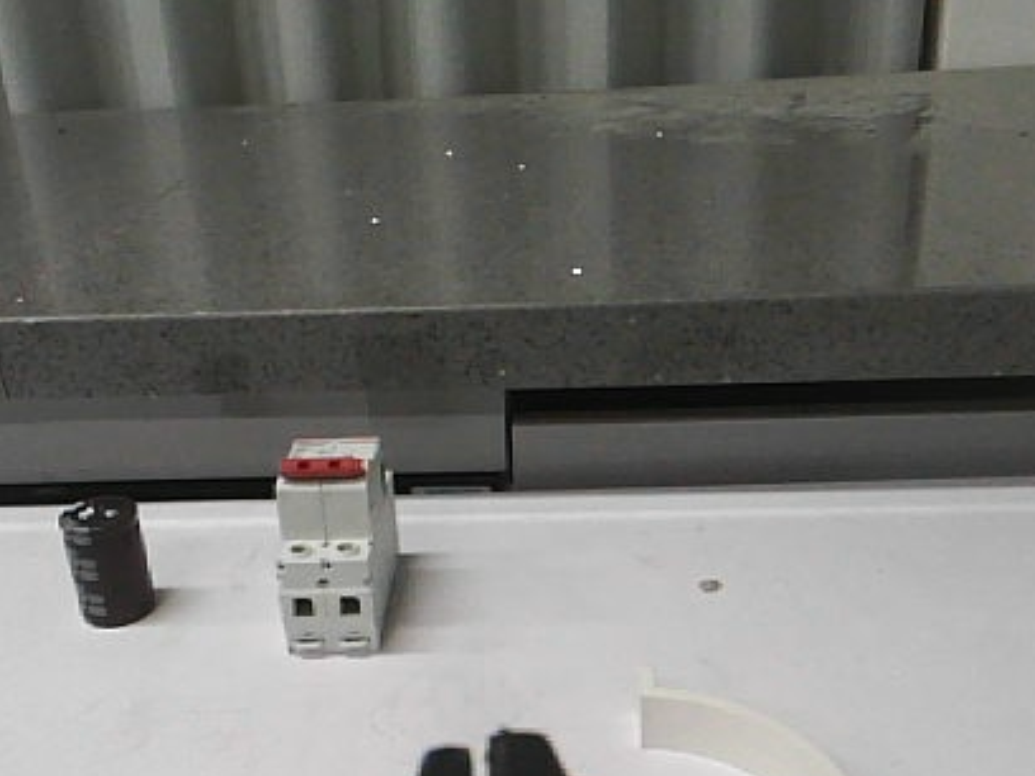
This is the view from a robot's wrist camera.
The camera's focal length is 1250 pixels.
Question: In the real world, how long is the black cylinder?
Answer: 5.3 cm

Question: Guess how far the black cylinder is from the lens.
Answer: 49.3 cm

